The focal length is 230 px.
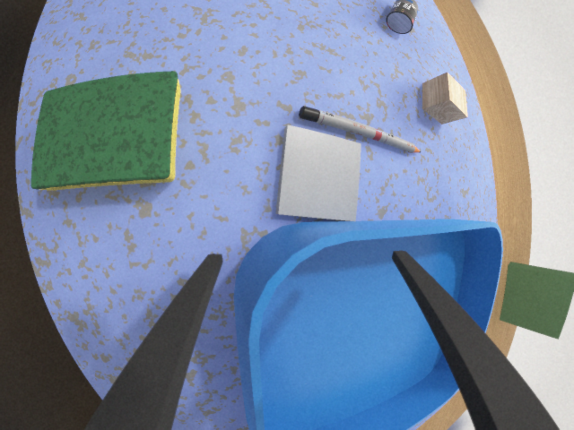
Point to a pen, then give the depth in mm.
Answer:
(355, 128), 172 mm

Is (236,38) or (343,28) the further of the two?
(343,28)

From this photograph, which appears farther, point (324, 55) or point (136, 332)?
point (324, 55)

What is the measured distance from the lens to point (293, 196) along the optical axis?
0.525 ft

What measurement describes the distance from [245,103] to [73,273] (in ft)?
0.59

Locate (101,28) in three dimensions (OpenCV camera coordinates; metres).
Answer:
(-0.157, -0.159, 0.105)

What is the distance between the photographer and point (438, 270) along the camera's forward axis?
0.741 ft

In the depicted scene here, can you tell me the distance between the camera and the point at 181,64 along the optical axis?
134 millimetres

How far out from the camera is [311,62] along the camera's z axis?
0.548 ft

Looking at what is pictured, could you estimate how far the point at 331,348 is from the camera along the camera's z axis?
0.597 feet

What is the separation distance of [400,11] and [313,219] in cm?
25.8

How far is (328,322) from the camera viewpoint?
0.587 ft

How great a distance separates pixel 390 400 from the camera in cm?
21.7

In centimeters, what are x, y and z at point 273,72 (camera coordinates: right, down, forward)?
(-1.0, -11.1, 15.7)

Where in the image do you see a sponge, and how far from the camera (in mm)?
(108, 133), 101 mm

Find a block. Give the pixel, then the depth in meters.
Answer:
(444, 98), 0.182 meters

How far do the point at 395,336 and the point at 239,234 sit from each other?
0.20 m

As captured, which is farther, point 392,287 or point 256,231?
point 392,287

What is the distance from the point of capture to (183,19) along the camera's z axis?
12.9 cm

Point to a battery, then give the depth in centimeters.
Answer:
[403,16], 17.1 centimeters

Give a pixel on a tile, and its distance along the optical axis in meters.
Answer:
(318, 176), 0.165 meters

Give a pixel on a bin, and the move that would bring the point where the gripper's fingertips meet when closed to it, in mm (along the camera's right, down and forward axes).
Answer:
(354, 321), offset (49, 74, 72)

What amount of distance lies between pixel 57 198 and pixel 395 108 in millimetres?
303
